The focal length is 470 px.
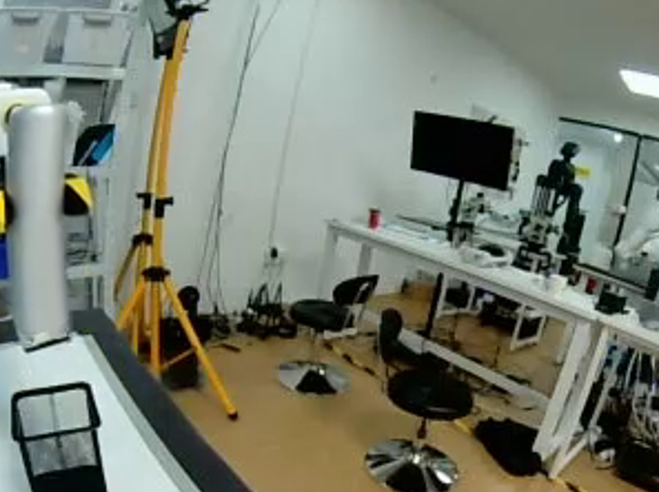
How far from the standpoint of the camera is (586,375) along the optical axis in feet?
5.554

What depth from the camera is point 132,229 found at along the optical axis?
2441mm

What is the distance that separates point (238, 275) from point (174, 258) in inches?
18.89

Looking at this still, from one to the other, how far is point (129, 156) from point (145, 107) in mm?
274

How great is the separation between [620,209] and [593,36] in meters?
2.391

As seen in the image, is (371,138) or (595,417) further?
(371,138)

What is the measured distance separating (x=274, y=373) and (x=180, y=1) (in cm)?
182.7

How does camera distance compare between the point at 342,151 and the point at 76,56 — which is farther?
the point at 342,151

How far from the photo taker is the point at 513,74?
4.603 m

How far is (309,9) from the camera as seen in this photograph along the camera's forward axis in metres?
2.896

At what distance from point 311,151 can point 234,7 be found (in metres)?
1.134

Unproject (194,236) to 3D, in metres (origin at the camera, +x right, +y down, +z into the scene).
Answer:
(-0.808, -0.080, 2.726)

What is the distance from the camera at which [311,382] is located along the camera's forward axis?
2.287 metres

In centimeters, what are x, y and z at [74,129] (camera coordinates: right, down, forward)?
(-105.1, -52.0, 168.9)

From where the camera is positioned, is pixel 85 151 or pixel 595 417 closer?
pixel 85 151

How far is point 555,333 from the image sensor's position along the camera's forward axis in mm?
3556

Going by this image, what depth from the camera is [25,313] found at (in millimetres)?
309

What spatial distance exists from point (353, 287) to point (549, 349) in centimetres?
211.2

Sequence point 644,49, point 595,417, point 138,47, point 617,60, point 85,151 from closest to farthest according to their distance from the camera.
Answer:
point 85,151 < point 595,417 < point 138,47 < point 644,49 < point 617,60

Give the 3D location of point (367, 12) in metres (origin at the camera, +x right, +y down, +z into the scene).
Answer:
(0.217, -1.774, 3.203)

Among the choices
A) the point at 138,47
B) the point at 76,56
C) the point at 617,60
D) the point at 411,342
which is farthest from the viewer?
the point at 617,60

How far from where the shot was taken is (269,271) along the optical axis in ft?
10.319

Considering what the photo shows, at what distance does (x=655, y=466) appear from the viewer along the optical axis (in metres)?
1.622
